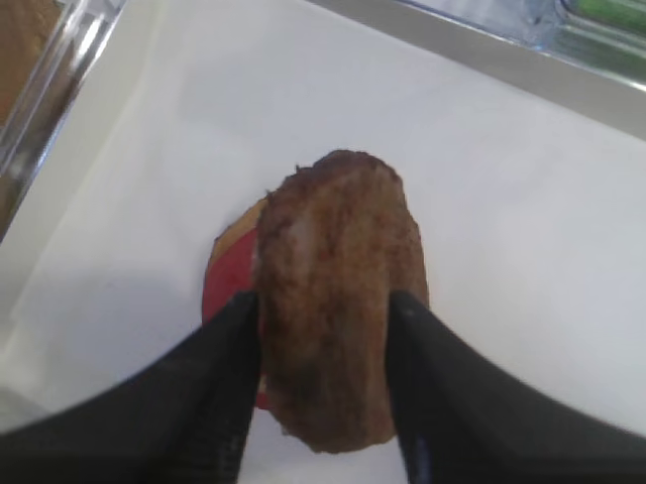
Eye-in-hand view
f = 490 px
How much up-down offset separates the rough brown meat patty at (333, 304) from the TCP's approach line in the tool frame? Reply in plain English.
The gripper's vertical error to the rough brown meat patty at (333, 304), expressed in its own frame, is 0.7 cm up.

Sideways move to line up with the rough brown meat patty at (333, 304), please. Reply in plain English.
To line the gripper up with the rough brown meat patty at (333, 304), it needs to move 0.2 cm to the right.

